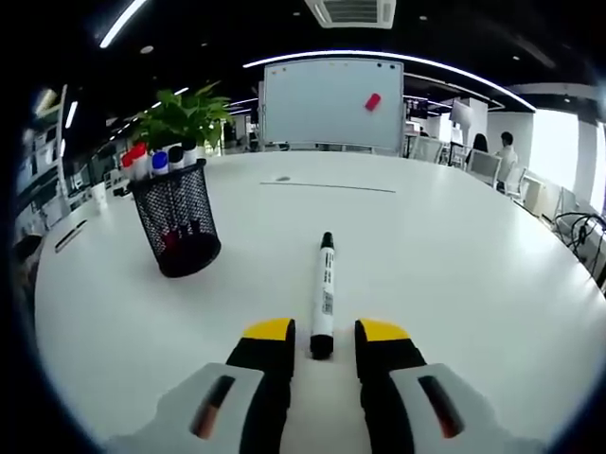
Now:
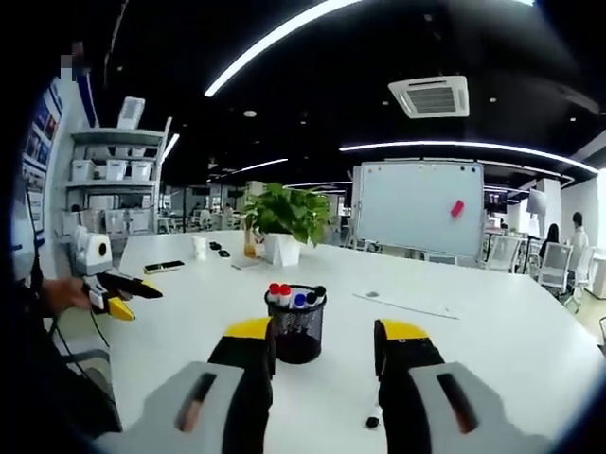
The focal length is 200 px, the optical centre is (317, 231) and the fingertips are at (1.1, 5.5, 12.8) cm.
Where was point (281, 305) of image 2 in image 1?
[139, 178]
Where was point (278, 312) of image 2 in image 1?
[141, 195]
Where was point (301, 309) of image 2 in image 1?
[166, 176]
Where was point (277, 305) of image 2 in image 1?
[136, 182]
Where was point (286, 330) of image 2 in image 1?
[166, 227]
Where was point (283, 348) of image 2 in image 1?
[173, 257]
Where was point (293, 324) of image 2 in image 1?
[172, 215]
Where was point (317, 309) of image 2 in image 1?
[194, 177]
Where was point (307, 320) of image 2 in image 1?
[187, 201]
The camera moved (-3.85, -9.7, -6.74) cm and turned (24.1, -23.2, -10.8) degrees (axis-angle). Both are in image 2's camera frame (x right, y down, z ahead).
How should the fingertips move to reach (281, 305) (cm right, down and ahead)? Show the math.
Same point in image 1: (139, 178)
Lens distortion: too large to triangulate
Depth ≈ 23.6 cm
Right of the camera ≈ -4.5 cm
Down from the camera ≈ 9.2 cm
From the fingertips = (right, down, depth) − fingertips = (-4.5, 9.2, 23.6) − (1.1, 5.5, 12.8) = (-5.6, 3.7, 10.8) cm
Would the fingertips close on that exact spot? no
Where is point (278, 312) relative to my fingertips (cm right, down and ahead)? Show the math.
Same point in image 1: (141, 195)
Lens distortion: too large to triangulate
Depth ≈ 23.8 cm
Right of the camera ≈ -4.9 cm
Down from the camera ≈ 10.4 cm
From the fingertips = (right, down, depth) − fingertips = (-4.9, 10.4, 23.8) − (1.1, 5.5, 12.8) = (-6.0, 4.9, 11.0) cm
Would the fingertips close on that exact spot? no
